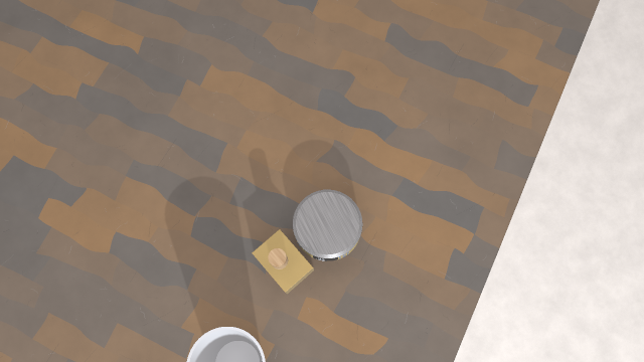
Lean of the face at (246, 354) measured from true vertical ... 90°
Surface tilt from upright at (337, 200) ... 89°
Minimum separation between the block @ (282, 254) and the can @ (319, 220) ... 6 millimetres
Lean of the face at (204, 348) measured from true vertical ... 9°
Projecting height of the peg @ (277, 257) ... 30 millimetres
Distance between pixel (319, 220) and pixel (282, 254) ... 67 millimetres
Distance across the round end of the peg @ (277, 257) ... 21 millimetres
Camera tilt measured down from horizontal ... 75°
